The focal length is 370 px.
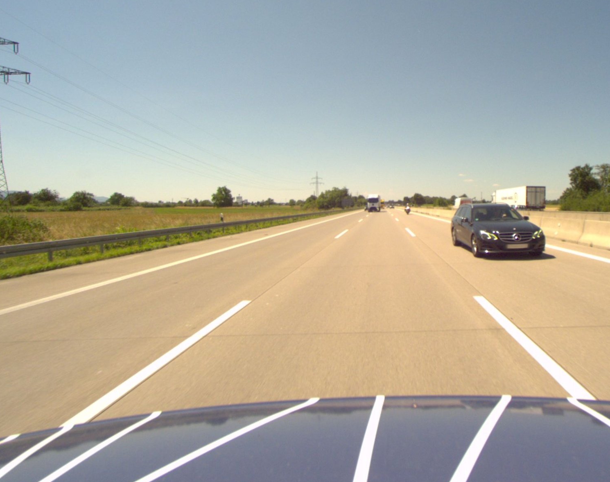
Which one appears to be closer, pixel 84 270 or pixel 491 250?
pixel 491 250

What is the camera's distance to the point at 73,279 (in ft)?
36.1

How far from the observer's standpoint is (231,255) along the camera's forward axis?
46.3ft

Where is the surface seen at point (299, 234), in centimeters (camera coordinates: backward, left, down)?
(-2248, 5, -44)

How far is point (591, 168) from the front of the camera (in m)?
53.0

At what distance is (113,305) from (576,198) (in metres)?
62.0

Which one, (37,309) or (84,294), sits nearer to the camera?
(37,309)

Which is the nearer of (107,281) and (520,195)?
(107,281)

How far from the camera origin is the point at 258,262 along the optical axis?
11834 mm

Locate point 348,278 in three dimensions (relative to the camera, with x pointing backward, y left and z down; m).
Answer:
(-8.53, -1.08, 0.83)

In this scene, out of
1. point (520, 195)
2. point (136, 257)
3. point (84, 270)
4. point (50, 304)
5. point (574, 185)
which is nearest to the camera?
point (50, 304)

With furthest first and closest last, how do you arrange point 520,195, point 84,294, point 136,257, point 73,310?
point 520,195
point 136,257
point 84,294
point 73,310

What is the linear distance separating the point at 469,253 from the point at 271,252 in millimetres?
7231

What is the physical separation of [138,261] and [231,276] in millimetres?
5379

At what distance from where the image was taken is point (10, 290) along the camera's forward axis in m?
9.98

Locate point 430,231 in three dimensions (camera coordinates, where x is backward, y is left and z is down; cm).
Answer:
(-2023, -728, -54)

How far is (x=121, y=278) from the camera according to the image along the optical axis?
10.6m

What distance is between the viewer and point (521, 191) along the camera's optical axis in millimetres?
46211

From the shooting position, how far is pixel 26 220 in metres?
23.1

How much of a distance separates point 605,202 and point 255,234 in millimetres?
48800

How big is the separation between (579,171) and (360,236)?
56439 mm

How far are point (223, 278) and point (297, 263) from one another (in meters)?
2.29

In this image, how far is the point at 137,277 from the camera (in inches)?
422
